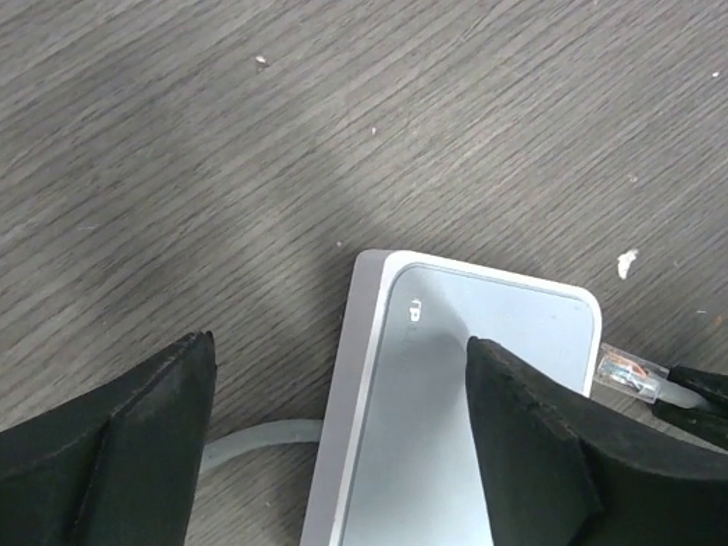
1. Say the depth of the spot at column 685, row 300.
20.8 centimetres
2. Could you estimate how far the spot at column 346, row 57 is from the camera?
16.3 centimetres
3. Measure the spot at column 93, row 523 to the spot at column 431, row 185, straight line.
12.6 centimetres
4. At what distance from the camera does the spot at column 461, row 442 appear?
15.6 centimetres
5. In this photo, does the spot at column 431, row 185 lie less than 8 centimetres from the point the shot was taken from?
no
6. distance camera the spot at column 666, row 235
20.2 centimetres
